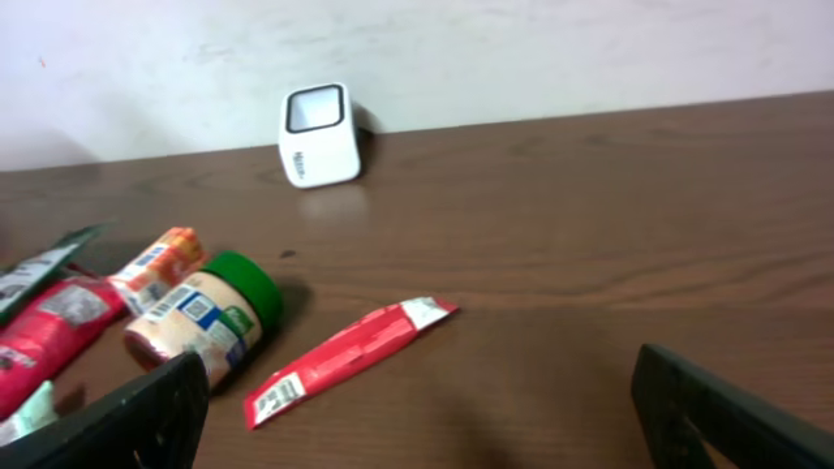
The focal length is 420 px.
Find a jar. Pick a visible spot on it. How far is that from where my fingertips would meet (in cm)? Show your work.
Where the fingertips would meet: at (412, 388), depth ≈ 9.5 cm
Jar: at (213, 317), depth ≈ 26.6 cm
Ahead = object depth - fingertip depth = 26.6 - 9.5 = 17.1 cm
Right of the fingertips ≈ -12.6 cm
Down from the fingertips ≈ 1.9 cm
Total distance = √(ahead² + right² + down²) = √(17.1² + (-12.6)² + 1.9²) = 21.3 cm
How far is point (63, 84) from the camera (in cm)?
63.1
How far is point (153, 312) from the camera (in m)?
0.262
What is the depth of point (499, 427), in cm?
23.3
